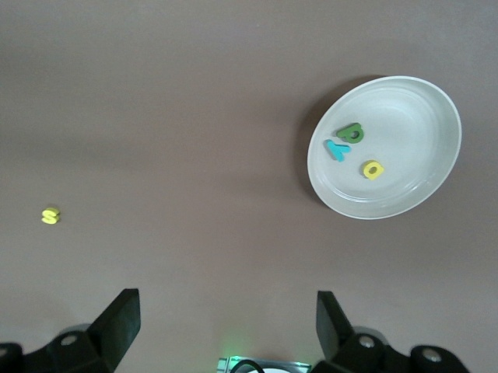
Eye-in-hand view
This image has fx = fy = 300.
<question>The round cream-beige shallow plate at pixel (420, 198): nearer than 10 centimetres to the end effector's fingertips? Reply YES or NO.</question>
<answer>NO.</answer>
